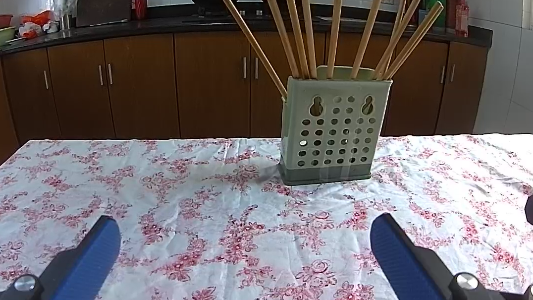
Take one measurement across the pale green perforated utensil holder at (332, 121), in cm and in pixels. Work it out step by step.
Actual size ≈ 15.4 cm
Edges: (332, 181), (338, 66)
Size in pixels = √((338 - 332)² + (181 - 66)²) = 115 px
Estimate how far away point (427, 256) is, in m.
0.08
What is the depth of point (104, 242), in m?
0.10
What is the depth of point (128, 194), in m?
0.36
